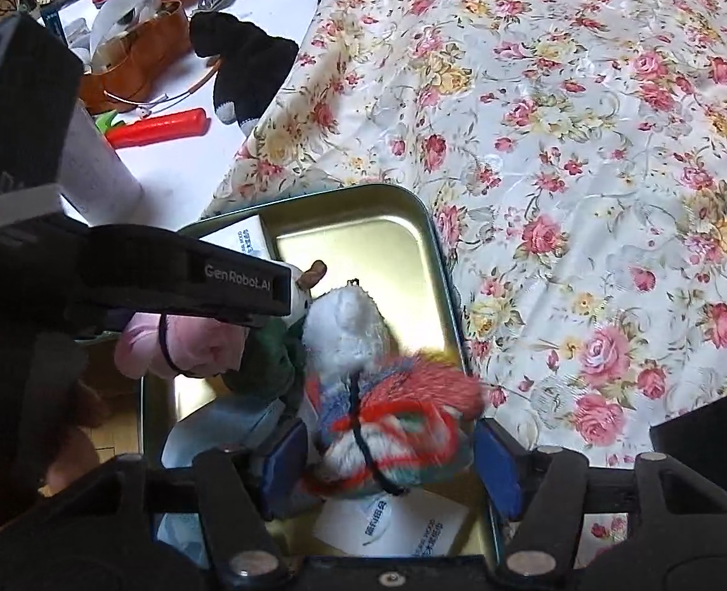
Tell me how far into the scene point [398, 321] sits, measured from the camera.
Options: 304 mm | 437 mm | 212 mm
Answer:
304 mm
From where the camera sits, does point [691, 169] lie nearer than point [373, 76]?
Options: Yes | No
Answer:
Yes
Compare the depth of point [491, 223] and point [317, 125]; which is closer to the camera?
Options: point [317, 125] | point [491, 223]
Answer:
point [491, 223]
Depth reading at point [594, 449]?
Options: 198 mm | 428 mm
Answer:
198 mm
Camera distance of point [506, 185]?
Options: 266 mm | 573 mm
Answer:
266 mm
Distance, point [398, 321] to point [317, 125]?
Options: 163 mm | 301 mm
Answer:
163 mm
Find the real distance, not the image one, between point [594, 449] and point [491, 223].
Options: 139 mm | 80 mm
Answer:
139 mm
How far is point [506, 185] away from point [373, 76]?
Options: 86 mm | 174 mm | 42 mm | 352 mm
Answer:
174 mm
